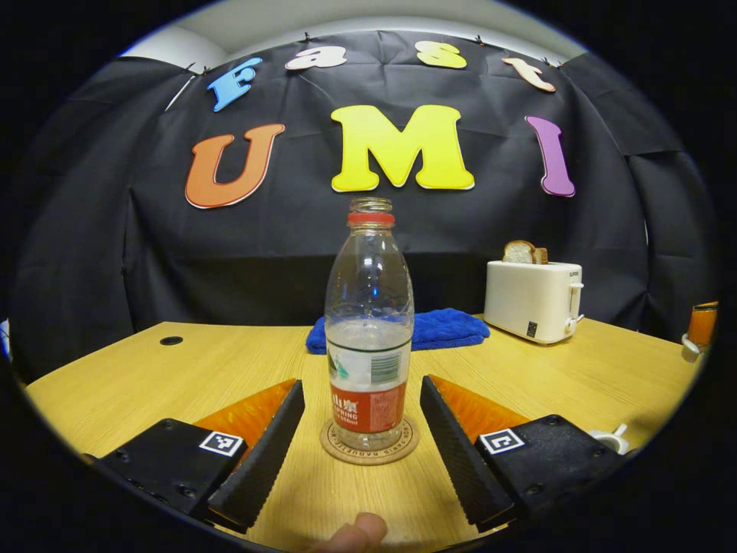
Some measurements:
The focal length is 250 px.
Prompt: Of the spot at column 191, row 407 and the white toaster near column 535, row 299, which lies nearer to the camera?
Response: the spot at column 191, row 407

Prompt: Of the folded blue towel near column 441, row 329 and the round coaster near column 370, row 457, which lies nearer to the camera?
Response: the round coaster

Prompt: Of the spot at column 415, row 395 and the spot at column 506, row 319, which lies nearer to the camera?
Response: the spot at column 415, row 395

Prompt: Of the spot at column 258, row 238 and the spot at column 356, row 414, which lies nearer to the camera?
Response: the spot at column 356, row 414

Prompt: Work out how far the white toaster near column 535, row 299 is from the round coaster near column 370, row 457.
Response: 373 millimetres

